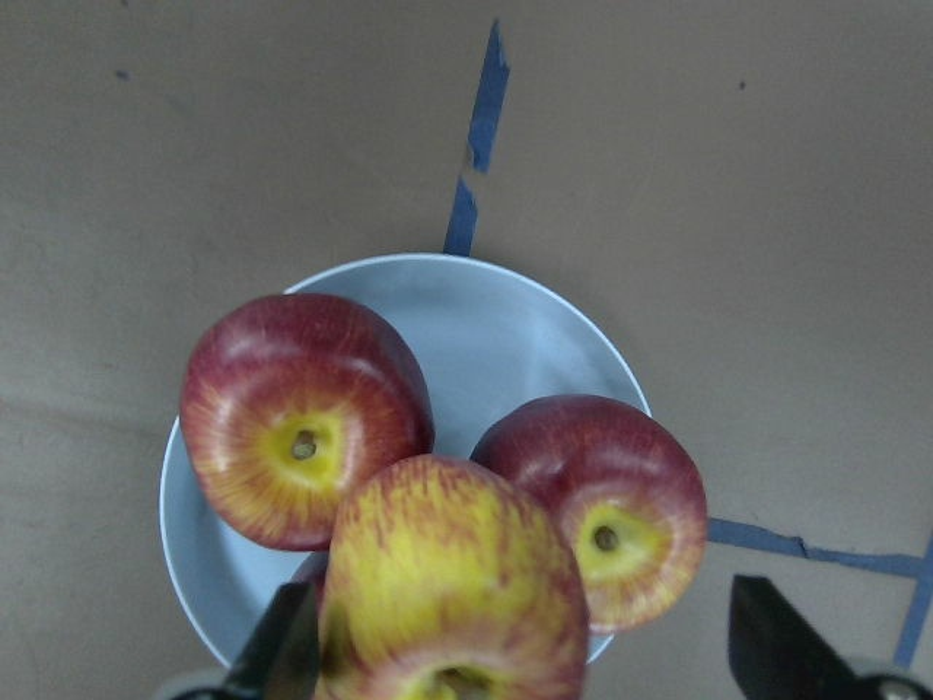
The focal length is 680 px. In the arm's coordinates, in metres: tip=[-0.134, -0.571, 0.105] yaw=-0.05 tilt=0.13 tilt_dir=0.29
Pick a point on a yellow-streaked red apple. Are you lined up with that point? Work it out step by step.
Yellow-streaked red apple: at (455, 601)
Spot straight below the gripper: (519, 595)
Error right in the picture ≈ -0.017 m
Error up in the picture ≈ 0.008 m
Picture right, in the arm's axes = (cos(yaw), sin(yaw)) = (cos(-0.05), sin(-0.05)) = (0.999, -0.050)
Picture up, in the arm's axes = (-sin(yaw), cos(yaw)) = (0.050, 0.999)
Move = error right × picture right + error up × picture up = -0.017 × (0.999, -0.050) + 0.008 × (0.050, 0.999) = (-0.017, 0.009) m
Target = tip + move = (-0.134, -0.571) + (-0.017, 0.009) = (-0.151, -0.562) m
Length of the move = √((-0.017)² + 0.009²) = 0.019 m
Lined up (within 0.02 m)? 0.019 < 0.02, so yes
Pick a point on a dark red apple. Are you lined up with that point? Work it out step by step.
Dark red apple: at (620, 484)
Spot straight below the gripper: (519, 595)
Error right in the picture ≈ 0.037 m
Error up in the picture ≈ 0.015 m
Picture right, in the arm's axes = (cos(yaw), sin(yaw)) = (cos(-0.05), sin(-0.05)) = (0.999, -0.050)
Picture up, in the arm's axes = (-sin(yaw), cos(yaw)) = (0.050, 0.999)
Move = error right × picture right + error up × picture up = 0.037 × (0.999, -0.050) + 0.015 × (0.050, 0.999) = (0.038, 0.013) m
Target = tip + move = (-0.134, -0.571) + (0.038, 0.013) = (-0.096, -0.558) m
Length of the move = √(0.038² + 0.013²) = 0.040 m
Lined up (within 0.02 m)? 0.040 ≥ 0.02, so no
